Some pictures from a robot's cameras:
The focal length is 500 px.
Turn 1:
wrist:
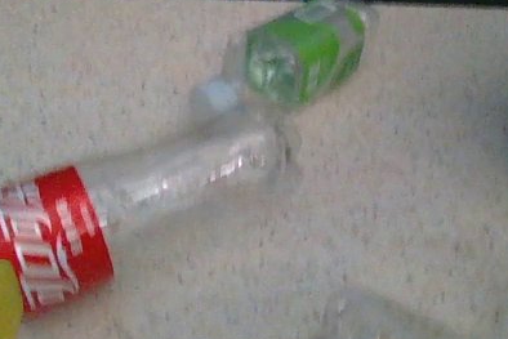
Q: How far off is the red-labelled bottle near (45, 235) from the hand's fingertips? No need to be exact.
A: The fingertips are 158 mm from the red-labelled bottle near (45, 235).
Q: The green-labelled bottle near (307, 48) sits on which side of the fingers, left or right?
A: Hmm, right.
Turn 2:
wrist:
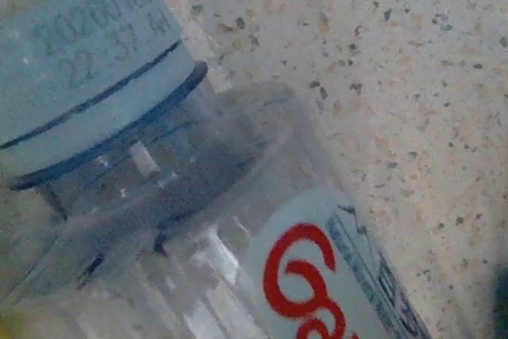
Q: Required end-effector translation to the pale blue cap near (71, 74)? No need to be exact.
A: Looks like 24 mm to the left, 48 mm up and 10 mm back.
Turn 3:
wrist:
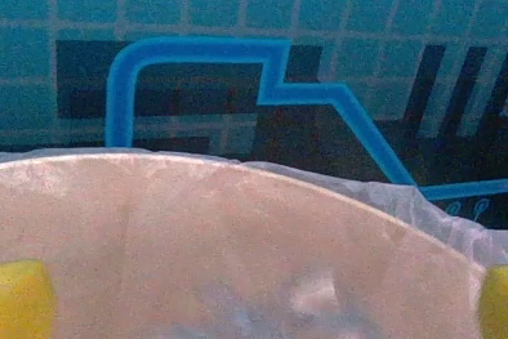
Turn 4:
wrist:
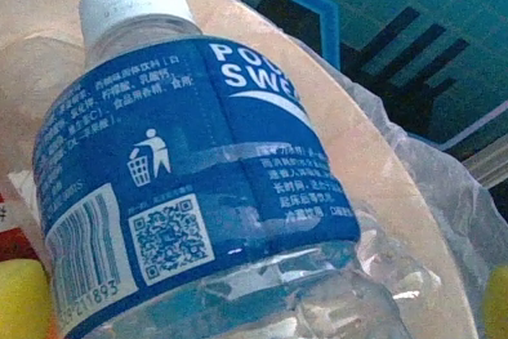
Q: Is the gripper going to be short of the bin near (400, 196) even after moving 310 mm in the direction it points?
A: no
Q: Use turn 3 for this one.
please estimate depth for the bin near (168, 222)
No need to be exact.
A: The bin near (168, 222) sits about 193 mm away.
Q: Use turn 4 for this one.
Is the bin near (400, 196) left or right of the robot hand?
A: Right, as far as I can tell.
